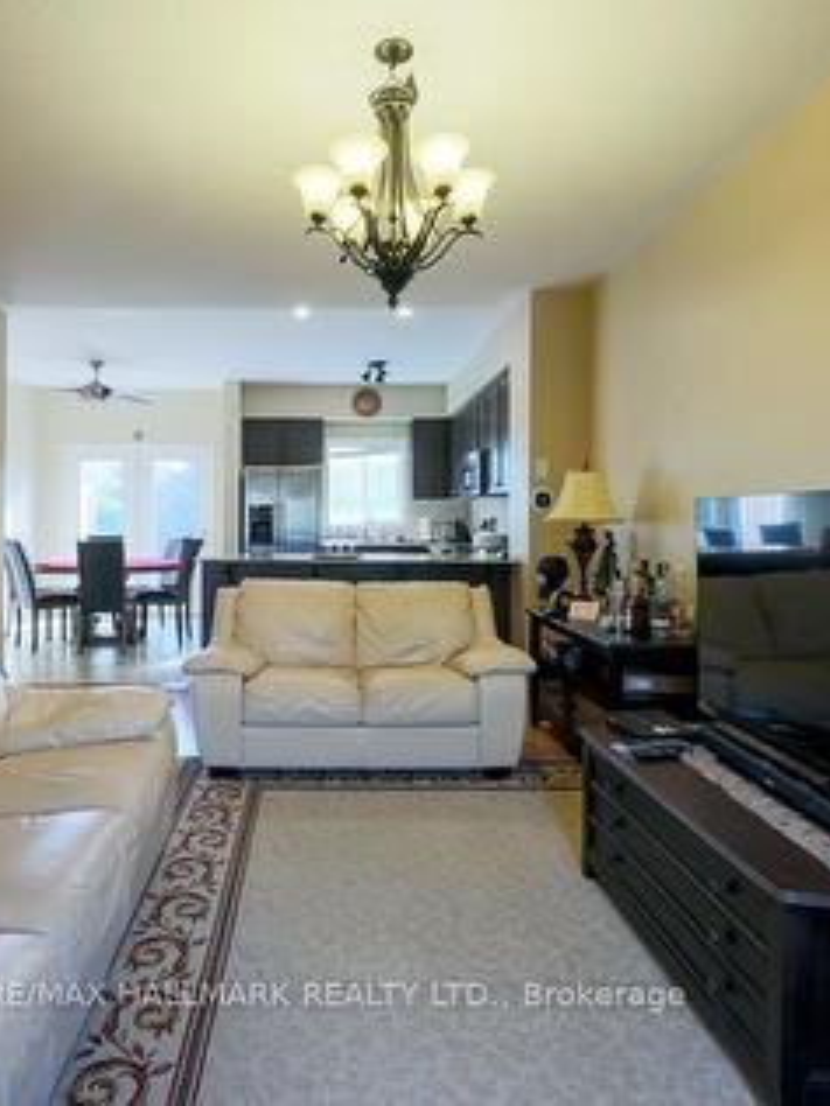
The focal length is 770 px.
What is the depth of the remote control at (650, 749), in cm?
237.1
